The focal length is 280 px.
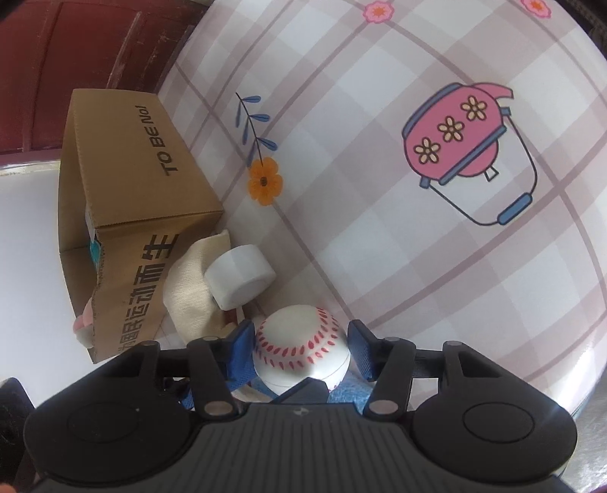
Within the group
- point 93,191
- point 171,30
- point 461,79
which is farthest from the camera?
point 171,30

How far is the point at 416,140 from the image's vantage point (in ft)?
0.429

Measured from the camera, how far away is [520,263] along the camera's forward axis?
0.109m

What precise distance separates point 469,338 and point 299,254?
119mm

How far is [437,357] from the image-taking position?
0.081m

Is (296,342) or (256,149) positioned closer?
(296,342)

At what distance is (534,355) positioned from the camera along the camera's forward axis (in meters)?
0.107

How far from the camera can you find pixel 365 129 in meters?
0.146

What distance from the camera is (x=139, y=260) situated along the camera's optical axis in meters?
0.199

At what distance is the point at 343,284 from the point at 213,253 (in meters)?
0.098

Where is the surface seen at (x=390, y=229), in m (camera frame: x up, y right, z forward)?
(0.016, 0.048, 0.149)

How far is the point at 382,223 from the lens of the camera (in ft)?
0.495

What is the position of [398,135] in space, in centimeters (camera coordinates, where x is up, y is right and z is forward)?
(6.6, 5.2, 13.6)

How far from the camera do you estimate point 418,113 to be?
0.416ft

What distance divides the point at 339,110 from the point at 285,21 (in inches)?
3.82

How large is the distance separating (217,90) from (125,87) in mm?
992

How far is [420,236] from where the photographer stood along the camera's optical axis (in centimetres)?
13.9

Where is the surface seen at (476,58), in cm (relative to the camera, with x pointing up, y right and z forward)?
(10.5, 9.2, 10.0)

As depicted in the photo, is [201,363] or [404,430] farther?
[201,363]

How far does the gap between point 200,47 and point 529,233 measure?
0.312 metres

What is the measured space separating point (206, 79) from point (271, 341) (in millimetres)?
237

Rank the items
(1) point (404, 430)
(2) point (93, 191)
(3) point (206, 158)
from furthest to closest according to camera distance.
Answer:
(3) point (206, 158)
(2) point (93, 191)
(1) point (404, 430)

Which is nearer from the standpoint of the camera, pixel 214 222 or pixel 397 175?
pixel 397 175
